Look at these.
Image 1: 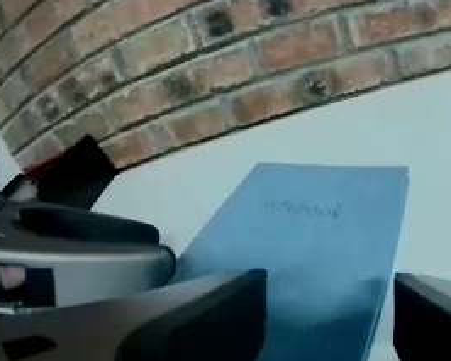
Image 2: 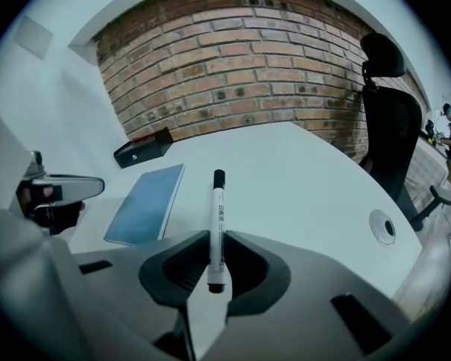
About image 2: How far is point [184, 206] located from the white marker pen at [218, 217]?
About 94 mm.
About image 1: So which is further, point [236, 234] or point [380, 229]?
Point [236, 234].
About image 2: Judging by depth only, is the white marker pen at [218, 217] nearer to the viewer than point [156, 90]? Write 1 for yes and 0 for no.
1
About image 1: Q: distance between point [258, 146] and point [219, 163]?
Looks like 51 mm.
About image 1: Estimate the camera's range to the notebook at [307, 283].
Somewhere near 137 mm.
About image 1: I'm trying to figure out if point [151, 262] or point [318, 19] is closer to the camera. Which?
Point [151, 262] is the nearer one.
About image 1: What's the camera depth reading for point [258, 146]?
Point [258, 146] sits about 306 mm away.
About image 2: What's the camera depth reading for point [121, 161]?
The depth is 377 mm.
